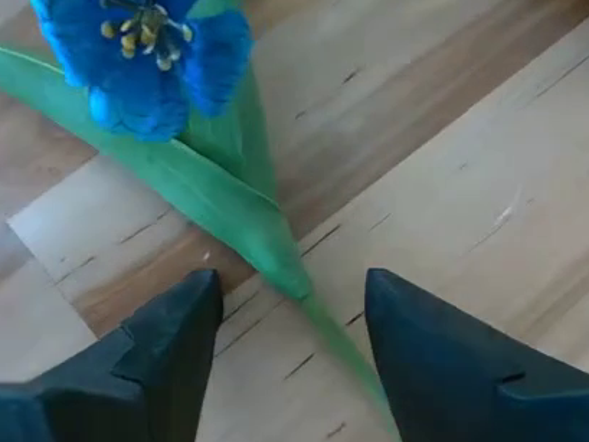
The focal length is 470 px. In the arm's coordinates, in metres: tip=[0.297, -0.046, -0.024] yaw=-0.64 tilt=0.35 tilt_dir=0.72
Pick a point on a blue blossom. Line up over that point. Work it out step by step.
Blue blossom: at (149, 56)
Going straight down, the gripper lands at: (295, 292)
Error right in the image ~ -0.029 m
Error up in the image ~ 0.044 m
Image right, in the arm's axes = (cos(yaw), sin(yaw)) = (cos(-0.64), sin(-0.64)) = (0.802, -0.597)
Image up, in the arm's axes = (-sin(yaw), cos(yaw)) = (0.597, 0.802)
Move = error right * image right + error up * image up = -0.029 * (0.802, -0.597) + 0.044 * (0.597, 0.802) = (0.003, 0.053) m
New position = tip + move = (0.297, -0.046) + (0.003, 0.053) = (0.300, 0.007) m
Length of the move = sqrt(0.003**2 + 0.053**2) = 0.053 m
Lined up before the move (within 0.02 m)? 0.053 >= 0.02, so no
